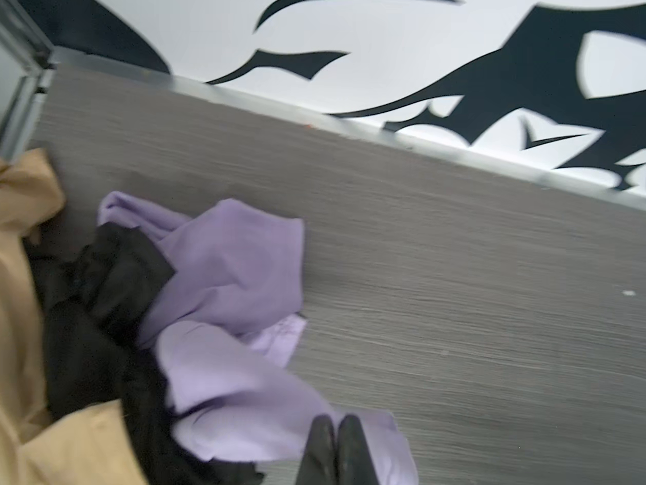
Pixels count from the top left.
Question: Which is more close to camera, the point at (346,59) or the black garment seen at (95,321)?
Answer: The black garment seen at (95,321).

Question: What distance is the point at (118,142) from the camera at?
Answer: ~38 cm.

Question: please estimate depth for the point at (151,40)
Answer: ~37 cm.

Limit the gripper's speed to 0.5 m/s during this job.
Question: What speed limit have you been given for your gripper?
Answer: 0.5 m/s

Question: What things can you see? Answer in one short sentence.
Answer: I can see purple, black and tan fabric, a black-and-white patterned panel, and the tips of my gripper.

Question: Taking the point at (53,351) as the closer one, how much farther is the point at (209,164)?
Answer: ~14 cm.

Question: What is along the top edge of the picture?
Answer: A black-and-white patterned panel

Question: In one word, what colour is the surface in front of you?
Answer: Grey

